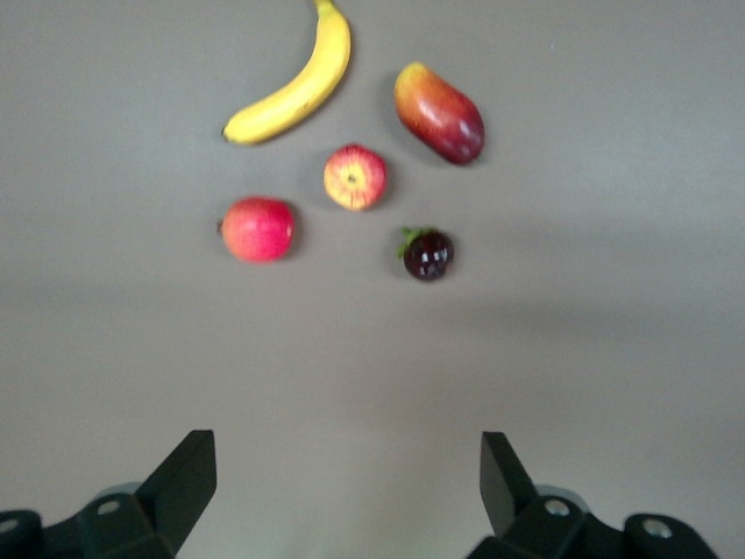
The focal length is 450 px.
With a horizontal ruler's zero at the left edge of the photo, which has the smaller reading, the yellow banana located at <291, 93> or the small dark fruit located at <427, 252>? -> the yellow banana
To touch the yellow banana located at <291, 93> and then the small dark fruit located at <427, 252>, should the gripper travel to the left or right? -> right
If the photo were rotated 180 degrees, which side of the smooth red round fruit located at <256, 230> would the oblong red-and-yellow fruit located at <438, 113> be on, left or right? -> left
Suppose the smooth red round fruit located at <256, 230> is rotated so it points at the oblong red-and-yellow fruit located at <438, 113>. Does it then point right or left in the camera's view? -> right
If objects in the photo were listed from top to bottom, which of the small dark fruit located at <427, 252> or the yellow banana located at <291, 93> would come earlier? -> the yellow banana
